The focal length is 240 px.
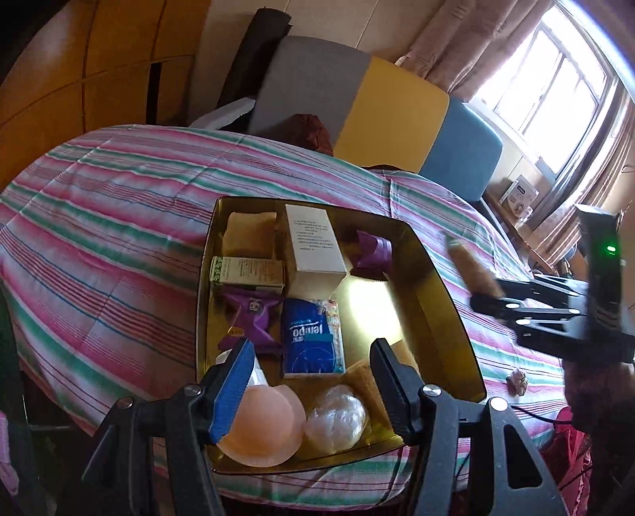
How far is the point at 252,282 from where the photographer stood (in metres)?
0.221

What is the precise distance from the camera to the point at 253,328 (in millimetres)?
195

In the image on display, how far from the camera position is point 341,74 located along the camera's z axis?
0.706 meters

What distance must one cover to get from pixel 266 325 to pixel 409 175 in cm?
57.1

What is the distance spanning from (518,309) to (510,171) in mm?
1593

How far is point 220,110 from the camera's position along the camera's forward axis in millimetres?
621

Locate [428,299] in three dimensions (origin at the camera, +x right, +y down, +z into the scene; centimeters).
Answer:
(15.6, 2.9, 30.2)

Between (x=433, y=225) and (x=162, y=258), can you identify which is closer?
(x=162, y=258)

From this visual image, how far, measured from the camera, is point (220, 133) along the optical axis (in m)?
0.449

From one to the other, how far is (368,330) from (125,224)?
0.342 metres

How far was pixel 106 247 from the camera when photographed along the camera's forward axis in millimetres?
222

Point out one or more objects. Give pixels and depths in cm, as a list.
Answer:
- whole tray (448, 302): 26.7 cm

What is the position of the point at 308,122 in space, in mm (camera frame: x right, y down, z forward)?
(-14, -599, 805)

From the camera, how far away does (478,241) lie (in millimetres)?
519

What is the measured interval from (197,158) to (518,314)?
516mm

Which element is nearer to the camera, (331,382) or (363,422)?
(363,422)

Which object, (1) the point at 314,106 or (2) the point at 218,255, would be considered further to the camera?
(1) the point at 314,106

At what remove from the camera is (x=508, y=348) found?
1.141 ft
